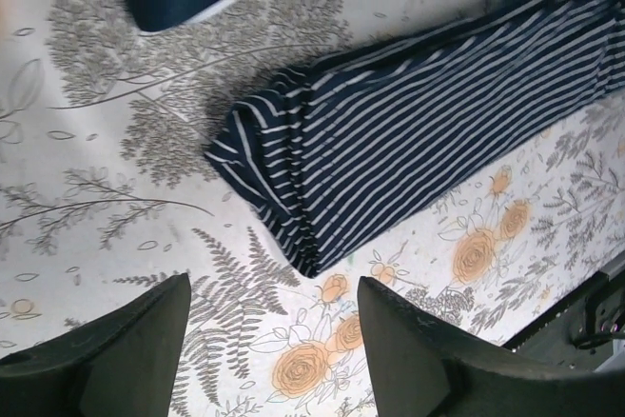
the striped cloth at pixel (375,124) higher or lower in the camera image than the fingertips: Higher.
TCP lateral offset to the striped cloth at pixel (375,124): 48 mm right.
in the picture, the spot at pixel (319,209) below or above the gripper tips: Above.
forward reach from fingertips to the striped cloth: 80 mm.
